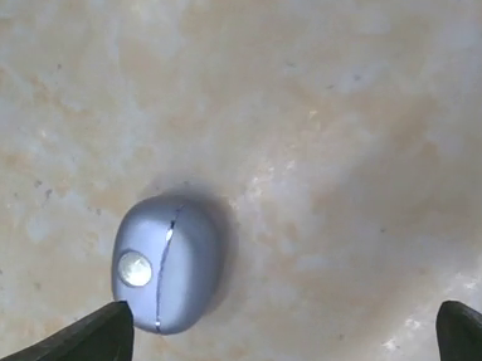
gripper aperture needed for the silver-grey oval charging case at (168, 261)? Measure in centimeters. 4.7 centimeters
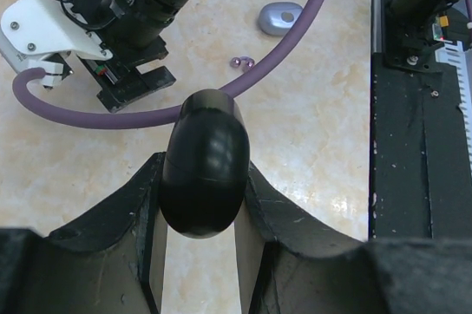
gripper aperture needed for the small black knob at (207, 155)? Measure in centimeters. 2.4 centimeters
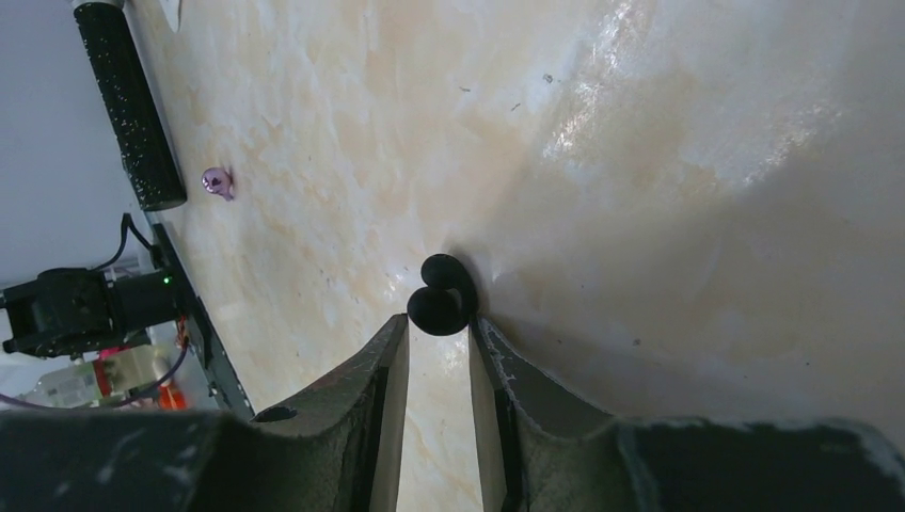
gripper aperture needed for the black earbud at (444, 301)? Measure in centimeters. 1.9 centimeters
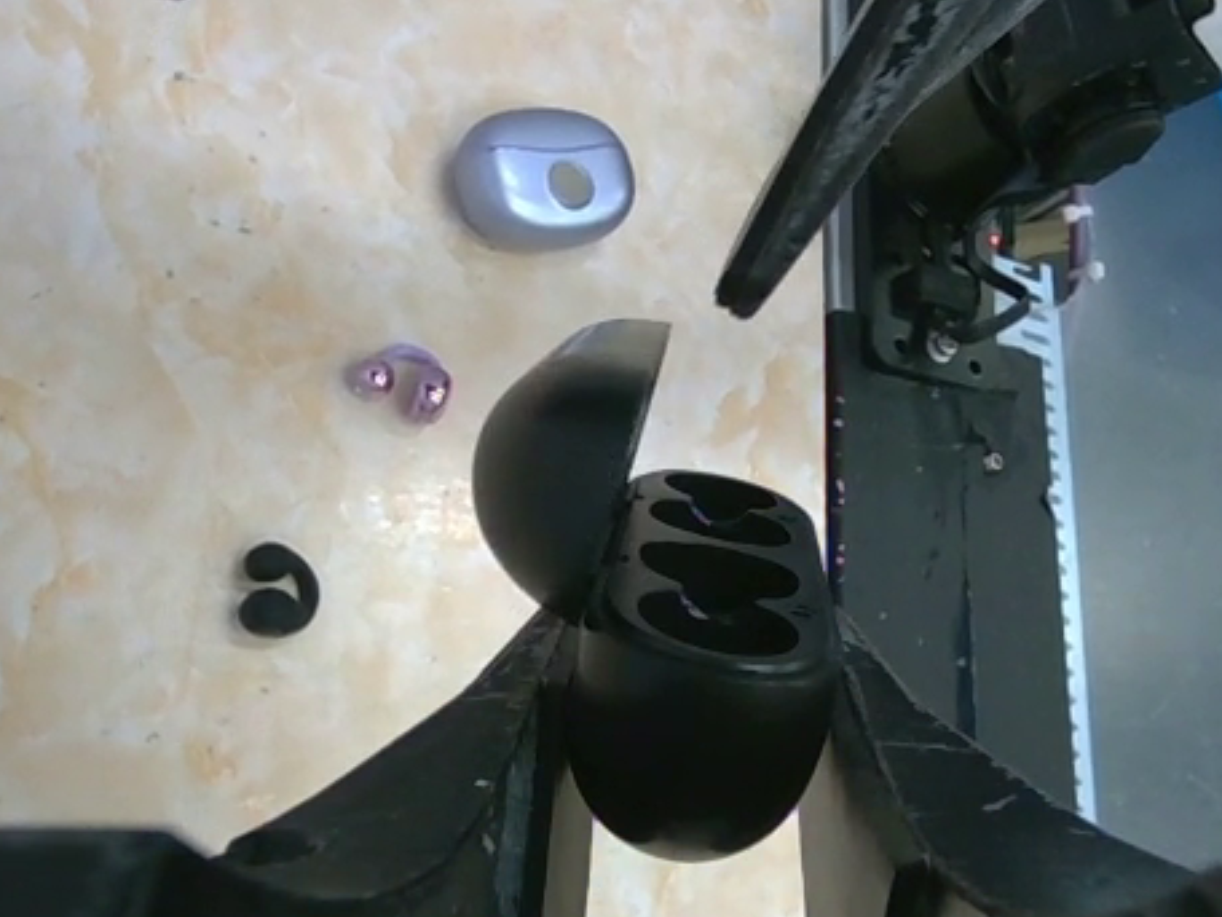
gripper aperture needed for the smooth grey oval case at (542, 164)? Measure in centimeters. 6.2 centimeters
